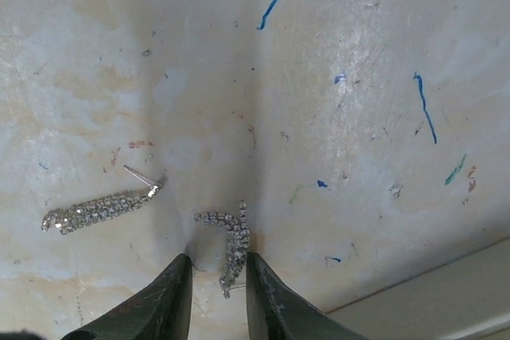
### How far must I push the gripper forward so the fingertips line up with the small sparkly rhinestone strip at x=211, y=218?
0.7 centimetres

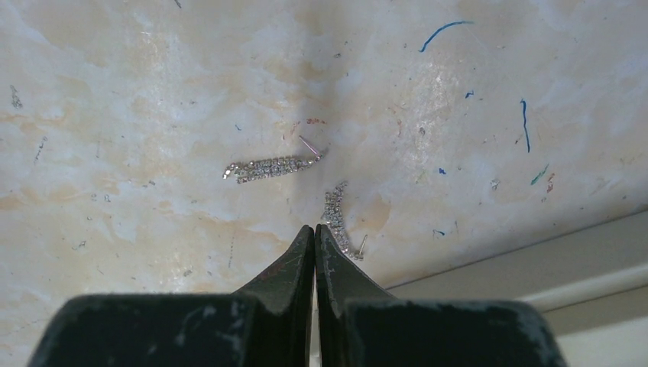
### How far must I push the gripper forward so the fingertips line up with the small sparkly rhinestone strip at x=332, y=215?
1.5 centimetres

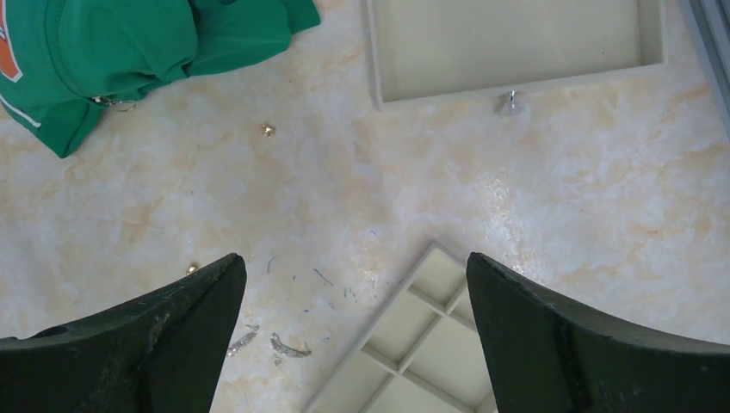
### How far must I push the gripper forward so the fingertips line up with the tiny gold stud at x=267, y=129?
21.0 centimetres

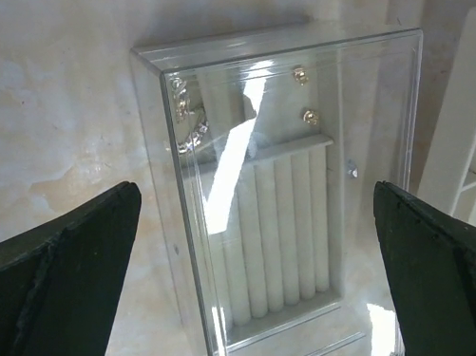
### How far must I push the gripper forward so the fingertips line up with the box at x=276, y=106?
13.6 centimetres

